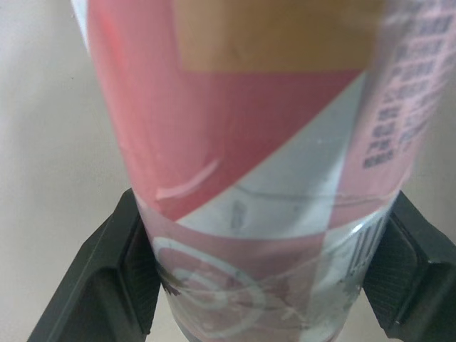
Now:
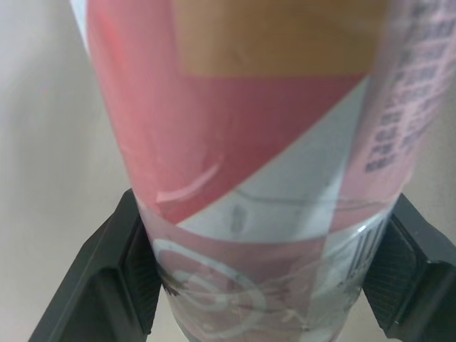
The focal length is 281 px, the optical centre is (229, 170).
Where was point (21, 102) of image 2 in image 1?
[5, 95]
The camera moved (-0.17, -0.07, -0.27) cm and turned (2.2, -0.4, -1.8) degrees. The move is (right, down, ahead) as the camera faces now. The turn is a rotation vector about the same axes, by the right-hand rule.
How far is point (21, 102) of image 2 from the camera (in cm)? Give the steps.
In image 1: (5, 95)
Lens distortion: small
Corrected for the turn = (5, 95) rotated by (-2.2, 0.4, 1.8) degrees = (13, 100)
Parallax in x = 13 - 21 = -8 px, too small to triangulate
Estimated depth ~ 12.9 cm
